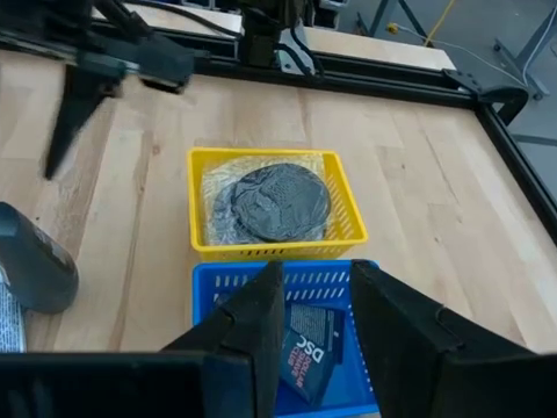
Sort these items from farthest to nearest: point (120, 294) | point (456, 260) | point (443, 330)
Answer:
point (456, 260)
point (120, 294)
point (443, 330)

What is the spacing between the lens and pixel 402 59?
2.170 feet

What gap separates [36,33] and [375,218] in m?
0.34

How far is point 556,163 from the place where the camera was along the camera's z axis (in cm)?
212.8

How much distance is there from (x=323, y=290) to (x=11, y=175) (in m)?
0.32

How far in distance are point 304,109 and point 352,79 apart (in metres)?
0.10

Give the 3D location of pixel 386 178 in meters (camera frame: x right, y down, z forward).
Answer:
(0.136, -0.038, 0.471)

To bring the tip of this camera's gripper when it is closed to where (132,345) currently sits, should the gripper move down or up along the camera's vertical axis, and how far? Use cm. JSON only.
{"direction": "down", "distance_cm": 8.6}

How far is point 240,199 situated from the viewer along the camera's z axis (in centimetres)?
33.9

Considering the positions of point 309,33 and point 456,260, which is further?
point 309,33

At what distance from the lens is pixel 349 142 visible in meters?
0.50

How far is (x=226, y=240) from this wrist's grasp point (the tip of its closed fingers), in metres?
0.22

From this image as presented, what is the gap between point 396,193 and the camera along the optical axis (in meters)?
0.46

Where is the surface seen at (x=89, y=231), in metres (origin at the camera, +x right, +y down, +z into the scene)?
(-0.172, 0.021, 0.341)

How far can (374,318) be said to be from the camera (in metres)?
0.09

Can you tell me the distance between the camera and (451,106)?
60.7cm

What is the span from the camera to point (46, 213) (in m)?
0.34

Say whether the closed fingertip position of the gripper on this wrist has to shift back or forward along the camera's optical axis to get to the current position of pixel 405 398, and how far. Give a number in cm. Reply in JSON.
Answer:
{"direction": "back", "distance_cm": 3.9}

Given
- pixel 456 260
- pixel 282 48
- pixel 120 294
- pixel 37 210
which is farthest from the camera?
pixel 282 48

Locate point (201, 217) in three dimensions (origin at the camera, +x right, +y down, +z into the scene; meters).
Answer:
(-0.068, 0.008, 0.332)

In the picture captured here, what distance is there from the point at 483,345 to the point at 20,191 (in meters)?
0.40

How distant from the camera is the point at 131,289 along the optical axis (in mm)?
317

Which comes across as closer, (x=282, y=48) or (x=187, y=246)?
(x=187, y=246)

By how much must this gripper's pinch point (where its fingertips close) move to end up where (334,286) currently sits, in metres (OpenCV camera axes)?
(0.038, 0.047, 0.217)

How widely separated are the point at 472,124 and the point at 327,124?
0.828 feet

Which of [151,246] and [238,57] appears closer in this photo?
[151,246]

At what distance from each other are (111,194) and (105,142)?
0.07 metres
